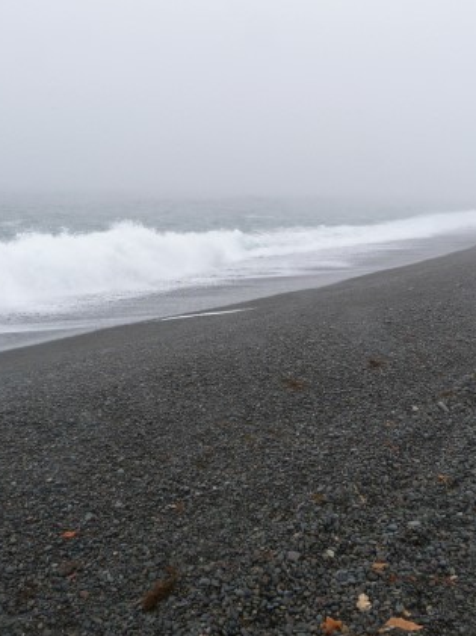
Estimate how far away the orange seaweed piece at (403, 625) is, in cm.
366.1
